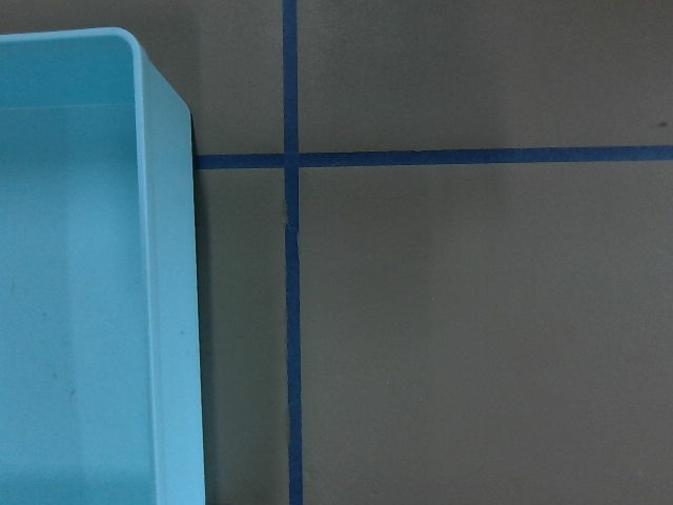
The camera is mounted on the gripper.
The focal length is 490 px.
Operator: What depth does the camera see the spot at (228, 310) at? Use cm.
Robot: 35.7
Operator: What's the camera depth reading for the spot at (219, 238)? Use cm.
Robot: 35.5
Operator: What's the depth to the spot at (145, 119)? Use cm.
Robot: 25.5
Operator: Is the spot at (552, 459) less than 20 cm out from the lens?
Robot: No.
Operator: What distance separates the spot at (552, 459) from the spot at (228, 40)? Use cm.
Robot: 38.4
